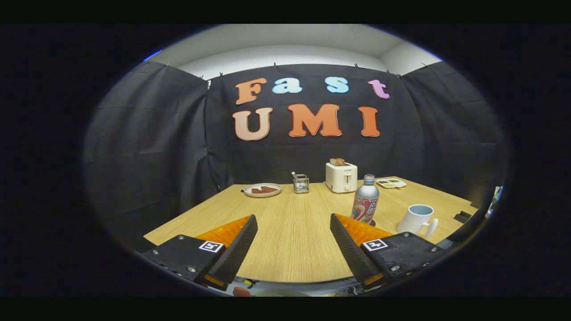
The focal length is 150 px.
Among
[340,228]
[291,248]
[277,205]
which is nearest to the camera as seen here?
[340,228]

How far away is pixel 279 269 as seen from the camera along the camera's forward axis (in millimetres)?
219

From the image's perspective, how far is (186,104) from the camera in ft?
2.337

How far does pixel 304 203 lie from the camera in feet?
1.824

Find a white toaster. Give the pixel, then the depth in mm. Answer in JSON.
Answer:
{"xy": [341, 176], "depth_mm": 614}

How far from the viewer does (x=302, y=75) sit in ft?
2.528

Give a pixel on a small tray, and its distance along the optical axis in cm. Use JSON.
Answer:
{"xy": [391, 183], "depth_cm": 64.8}

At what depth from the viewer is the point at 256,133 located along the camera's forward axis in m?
0.872

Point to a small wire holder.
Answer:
(301, 183)

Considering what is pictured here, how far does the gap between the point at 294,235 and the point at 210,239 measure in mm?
315

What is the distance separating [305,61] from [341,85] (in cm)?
34.8

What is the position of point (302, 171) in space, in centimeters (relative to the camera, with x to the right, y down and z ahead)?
(8.7, 3.8, 88.4)

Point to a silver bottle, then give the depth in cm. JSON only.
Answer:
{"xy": [366, 199], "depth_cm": 30.7}

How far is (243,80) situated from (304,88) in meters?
0.431

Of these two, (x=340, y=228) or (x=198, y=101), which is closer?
(x=340, y=228)

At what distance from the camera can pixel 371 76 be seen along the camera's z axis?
0.713 metres

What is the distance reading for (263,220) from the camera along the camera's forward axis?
452 mm

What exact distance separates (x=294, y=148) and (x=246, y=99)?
49.2 centimetres

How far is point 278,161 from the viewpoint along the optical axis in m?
0.891

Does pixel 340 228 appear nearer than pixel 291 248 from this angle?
Yes

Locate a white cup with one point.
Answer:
(419, 219)

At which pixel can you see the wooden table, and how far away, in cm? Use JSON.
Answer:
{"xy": [290, 223], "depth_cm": 42.4}

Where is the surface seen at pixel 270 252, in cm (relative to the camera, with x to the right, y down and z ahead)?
(-4.1, 22.8, 28.1)
